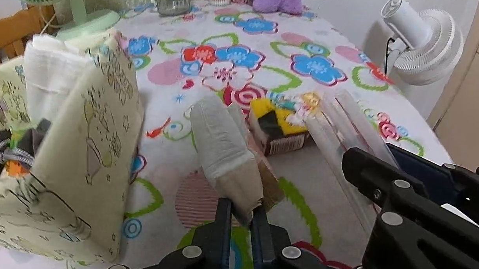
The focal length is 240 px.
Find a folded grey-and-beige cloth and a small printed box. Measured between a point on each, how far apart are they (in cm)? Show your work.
Folded grey-and-beige cloth: at (224, 143), depth ≈ 13.7 cm
Small printed box: at (282, 123), depth ≈ 19.9 cm
Offset across the image ≈ 4.8 cm
Depth offset = 19.9 − 13.7 = 6.2 cm
Straight-line distance = √(offset across the image² + depth offset²) = √(4.8² + 6.2²) = 7.8 cm
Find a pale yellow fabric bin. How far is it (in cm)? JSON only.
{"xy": [51, 167], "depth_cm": 7.7}
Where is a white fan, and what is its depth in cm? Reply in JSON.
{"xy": [423, 45], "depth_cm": 51.2}
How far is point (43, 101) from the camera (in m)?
0.157
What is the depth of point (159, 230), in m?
0.157
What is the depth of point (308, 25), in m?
0.437
